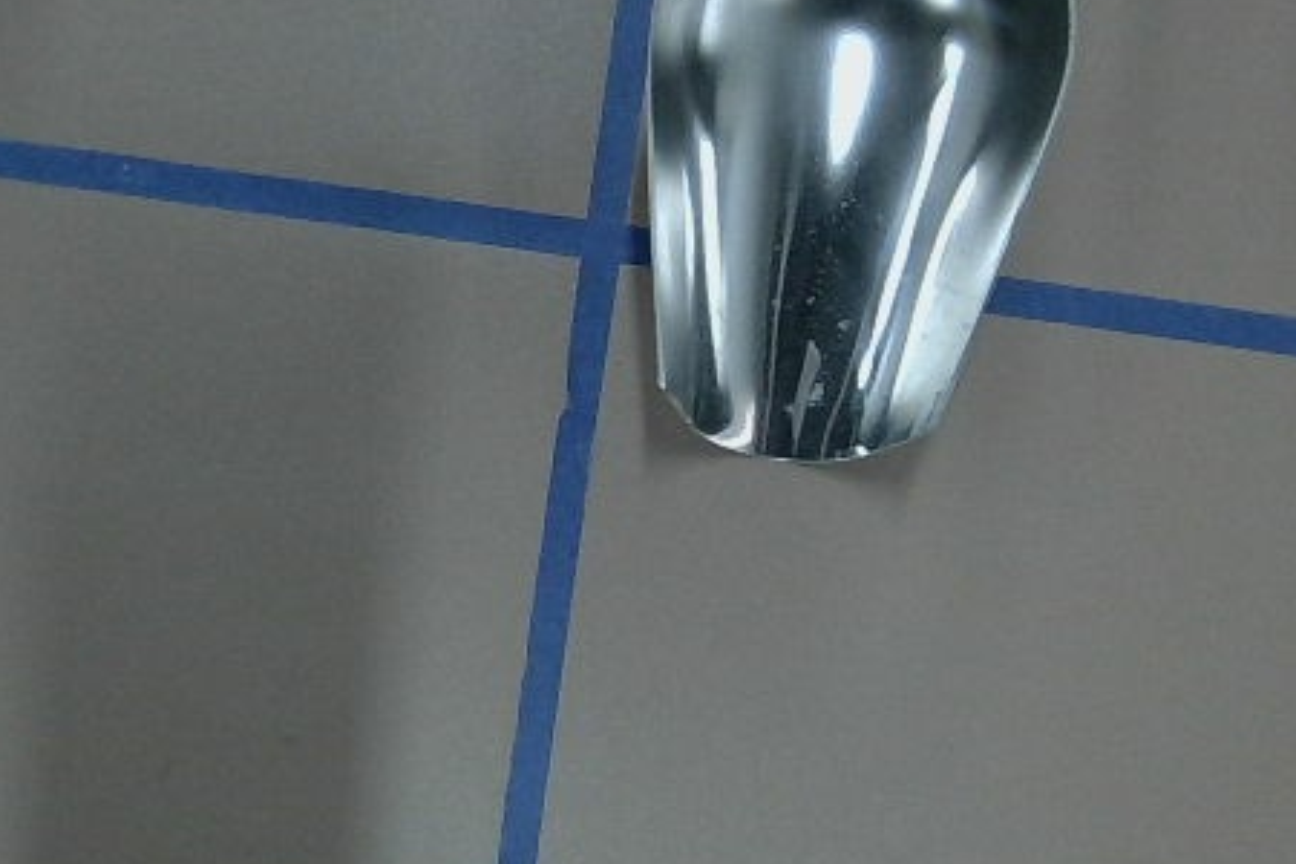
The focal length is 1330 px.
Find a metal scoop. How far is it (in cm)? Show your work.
Pixel: (856, 142)
Endpoints: (646, 108), (1047, 144)
Span in the image = sqrt((1047 - 646)^2 + (144 - 108)^2) = 403 px
Real span ≈ 9.5 cm
Depth = focal length * real span / span in the image = 1330 * 9.5 / 403 = 31.4 cm
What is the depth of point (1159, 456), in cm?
34.7
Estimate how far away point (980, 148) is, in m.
0.310
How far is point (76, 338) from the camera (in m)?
0.341
